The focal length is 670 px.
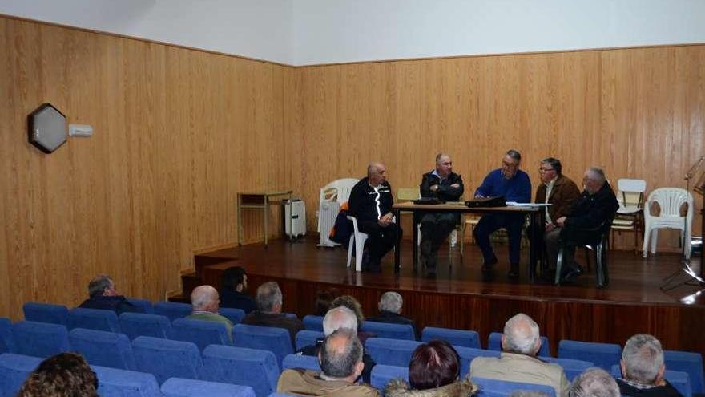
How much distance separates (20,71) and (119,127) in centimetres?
126

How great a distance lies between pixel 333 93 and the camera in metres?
10.1

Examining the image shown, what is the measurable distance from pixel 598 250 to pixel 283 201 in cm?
485

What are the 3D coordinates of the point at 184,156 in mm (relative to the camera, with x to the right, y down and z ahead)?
(-2033, -505, 8094)

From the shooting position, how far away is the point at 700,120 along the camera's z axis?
8.27 meters

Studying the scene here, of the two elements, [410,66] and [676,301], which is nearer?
[676,301]

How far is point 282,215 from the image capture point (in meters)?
9.98

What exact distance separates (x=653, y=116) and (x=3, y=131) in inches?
290

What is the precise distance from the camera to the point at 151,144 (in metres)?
7.58

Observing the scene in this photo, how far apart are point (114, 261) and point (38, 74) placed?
2.05 meters

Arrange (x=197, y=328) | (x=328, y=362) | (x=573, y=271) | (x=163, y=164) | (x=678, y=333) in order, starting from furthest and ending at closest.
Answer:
(x=163, y=164) > (x=573, y=271) > (x=678, y=333) > (x=197, y=328) > (x=328, y=362)

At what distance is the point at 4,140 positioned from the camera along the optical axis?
233 inches

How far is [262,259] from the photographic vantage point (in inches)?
310

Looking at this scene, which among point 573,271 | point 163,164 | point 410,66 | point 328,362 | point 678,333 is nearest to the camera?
point 328,362

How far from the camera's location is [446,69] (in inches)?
370

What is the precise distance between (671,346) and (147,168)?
18.2 feet

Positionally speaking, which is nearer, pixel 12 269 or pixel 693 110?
pixel 12 269

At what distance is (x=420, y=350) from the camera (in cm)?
255

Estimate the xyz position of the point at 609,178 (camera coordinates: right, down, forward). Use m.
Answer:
(3.34, -0.26, 8.69)

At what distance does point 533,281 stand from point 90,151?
14.9 ft

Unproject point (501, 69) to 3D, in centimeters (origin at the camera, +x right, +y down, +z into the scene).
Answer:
(202, -176, 910)

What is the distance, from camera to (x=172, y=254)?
25.9 ft

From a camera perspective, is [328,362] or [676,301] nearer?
[328,362]
